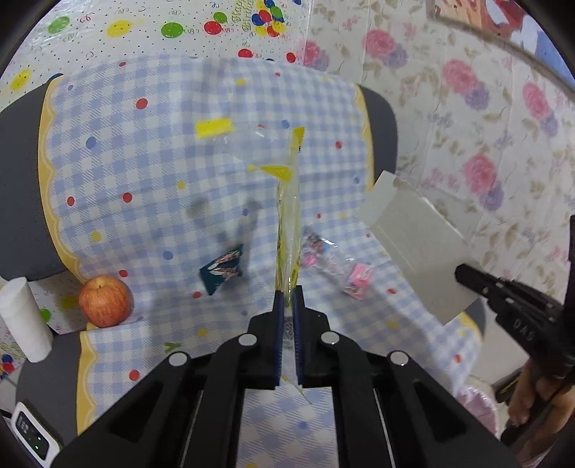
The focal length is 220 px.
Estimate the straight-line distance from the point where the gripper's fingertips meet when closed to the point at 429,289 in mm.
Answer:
156

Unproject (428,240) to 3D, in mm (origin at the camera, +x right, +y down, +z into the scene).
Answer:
(140, -3, 188)

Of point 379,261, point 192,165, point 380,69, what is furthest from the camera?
point 380,69

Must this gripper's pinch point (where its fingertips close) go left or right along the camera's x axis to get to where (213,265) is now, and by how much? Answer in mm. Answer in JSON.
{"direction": "left", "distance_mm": 103}

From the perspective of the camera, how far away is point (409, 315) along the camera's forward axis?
0.962ft

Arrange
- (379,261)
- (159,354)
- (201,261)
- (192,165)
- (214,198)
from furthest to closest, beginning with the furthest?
(379,261)
(201,261)
(214,198)
(192,165)
(159,354)

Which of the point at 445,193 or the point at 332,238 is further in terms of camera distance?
the point at 445,193

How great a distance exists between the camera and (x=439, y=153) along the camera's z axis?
1.515 feet

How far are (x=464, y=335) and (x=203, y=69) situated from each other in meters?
0.551

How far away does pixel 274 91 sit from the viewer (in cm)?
29.0

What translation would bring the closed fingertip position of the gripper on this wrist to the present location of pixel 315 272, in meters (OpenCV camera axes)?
(0.047, 0.013, 0.236)

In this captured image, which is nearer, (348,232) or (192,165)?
(192,165)

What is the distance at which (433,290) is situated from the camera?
0.605 feet

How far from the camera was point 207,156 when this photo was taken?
0.257m

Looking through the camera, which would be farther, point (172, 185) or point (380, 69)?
point (380, 69)

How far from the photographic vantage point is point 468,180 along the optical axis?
1.420 ft

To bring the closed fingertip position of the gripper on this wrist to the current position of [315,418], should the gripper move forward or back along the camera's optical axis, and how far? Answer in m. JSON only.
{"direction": "forward", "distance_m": 0.031}

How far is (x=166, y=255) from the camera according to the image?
0.273 m

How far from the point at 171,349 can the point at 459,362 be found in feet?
1.272

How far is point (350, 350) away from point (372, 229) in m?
0.204

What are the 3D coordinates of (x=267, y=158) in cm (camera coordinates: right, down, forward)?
(-2.9, -12.6, 31.2)

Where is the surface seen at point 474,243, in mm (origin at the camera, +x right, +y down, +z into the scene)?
(544, -1, 475)

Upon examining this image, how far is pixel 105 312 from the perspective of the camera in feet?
0.665

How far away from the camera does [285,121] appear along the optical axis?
31.4 centimetres

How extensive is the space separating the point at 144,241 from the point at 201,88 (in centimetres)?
21.4

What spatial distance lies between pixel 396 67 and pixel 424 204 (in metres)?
0.539

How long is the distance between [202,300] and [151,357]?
0.120m
